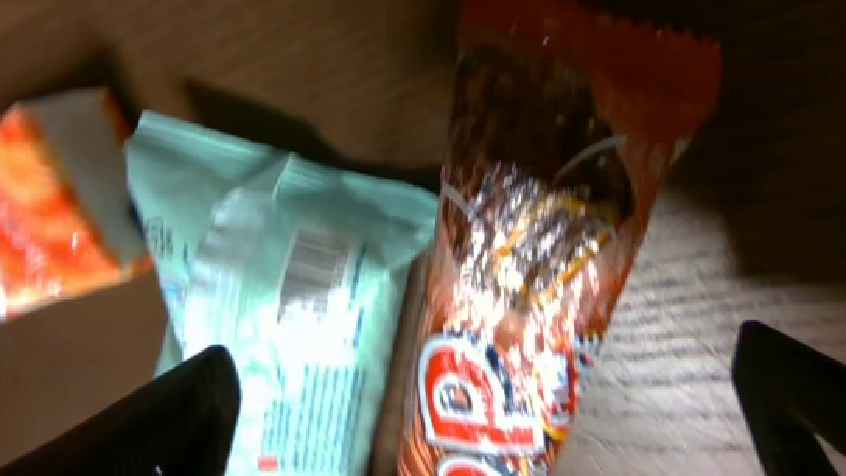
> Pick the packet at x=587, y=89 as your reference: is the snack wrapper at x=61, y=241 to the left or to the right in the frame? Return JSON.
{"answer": "left"}
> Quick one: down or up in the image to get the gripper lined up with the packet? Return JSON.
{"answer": "up"}
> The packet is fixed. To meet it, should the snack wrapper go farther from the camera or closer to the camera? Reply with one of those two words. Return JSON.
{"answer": "closer"}
